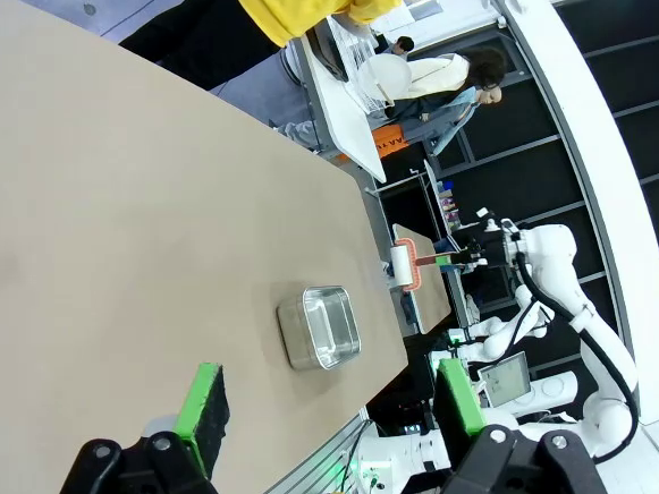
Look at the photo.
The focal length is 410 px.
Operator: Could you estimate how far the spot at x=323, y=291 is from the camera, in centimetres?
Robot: About 66.0 centimeters
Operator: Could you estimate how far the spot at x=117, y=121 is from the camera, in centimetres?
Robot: About 42.2 centimeters
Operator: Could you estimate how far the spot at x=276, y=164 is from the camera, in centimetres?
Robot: About 77.8 centimeters
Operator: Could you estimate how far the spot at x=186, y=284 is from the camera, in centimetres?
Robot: About 45.6 centimeters
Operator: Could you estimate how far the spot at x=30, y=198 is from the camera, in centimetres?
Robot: About 29.4 centimeters
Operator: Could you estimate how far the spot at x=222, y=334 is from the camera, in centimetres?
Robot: About 48.6 centimeters
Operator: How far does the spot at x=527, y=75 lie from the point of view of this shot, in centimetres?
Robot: About 386.2 centimeters
